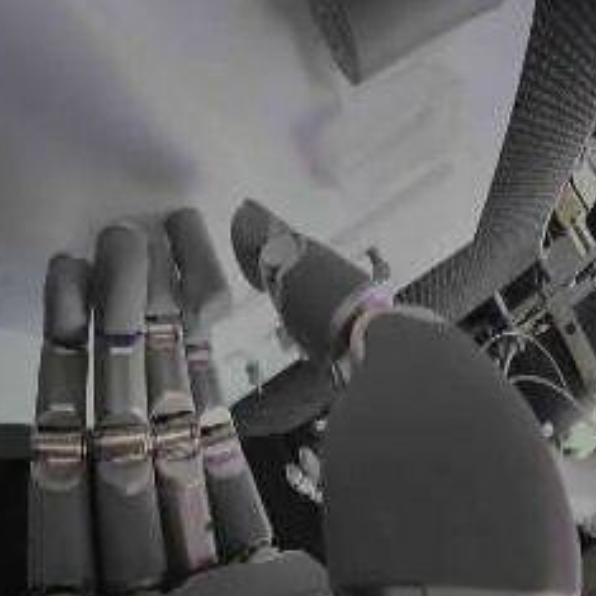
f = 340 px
Relative to the camera, the point at [237, 394] sits at a depth of 37.3 cm.
The depth of the point at [511, 178] is 28.4 cm.
The camera is separated from the point at [54, 216] by 10.3 cm.
Of the point at [371, 145] and the point at [549, 97], the one nearer the lens is the point at [371, 145].
Seen from the camera, the point at [125, 330] lies at a depth of 9.0 cm.
The point at [54, 216] and the point at [54, 183] sit about 1.2 cm from each other.
The camera is separated from the point at [54, 183] by 9.5 cm.
